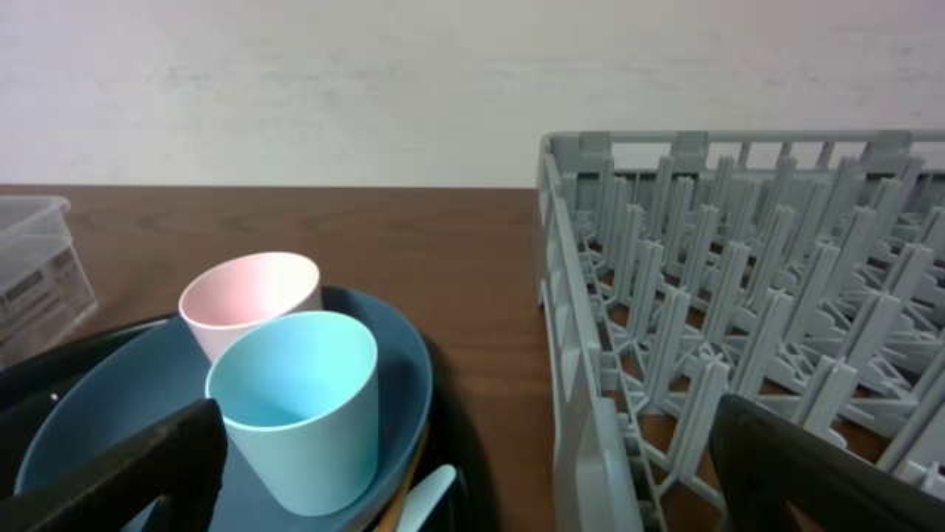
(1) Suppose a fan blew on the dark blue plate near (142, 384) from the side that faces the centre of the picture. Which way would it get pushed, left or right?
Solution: Left
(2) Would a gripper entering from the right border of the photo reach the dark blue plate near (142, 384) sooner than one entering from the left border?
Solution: No
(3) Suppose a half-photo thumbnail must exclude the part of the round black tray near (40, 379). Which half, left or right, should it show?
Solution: Right
